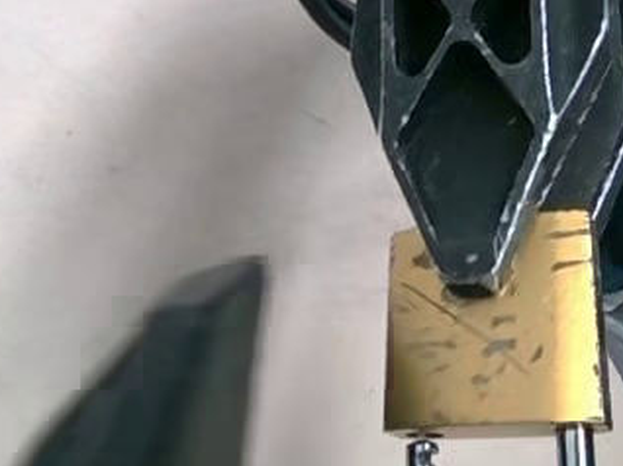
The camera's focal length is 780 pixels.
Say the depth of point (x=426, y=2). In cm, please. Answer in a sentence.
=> In this image, the depth of point (x=426, y=2) is roughly 8.2 cm.
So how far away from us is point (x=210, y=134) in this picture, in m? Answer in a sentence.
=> Point (x=210, y=134) is at a depth of 0.291 m.
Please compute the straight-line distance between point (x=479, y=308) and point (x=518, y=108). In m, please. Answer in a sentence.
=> A string stretched from point (x=479, y=308) to point (x=518, y=108) would measure 0.020 m.
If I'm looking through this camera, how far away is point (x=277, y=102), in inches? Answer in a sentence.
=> The camera sees point (x=277, y=102) at a depth of 12.1 in.
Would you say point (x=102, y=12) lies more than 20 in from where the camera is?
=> No
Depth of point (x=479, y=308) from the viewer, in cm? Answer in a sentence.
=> The depth of point (x=479, y=308) is 7.8 cm.
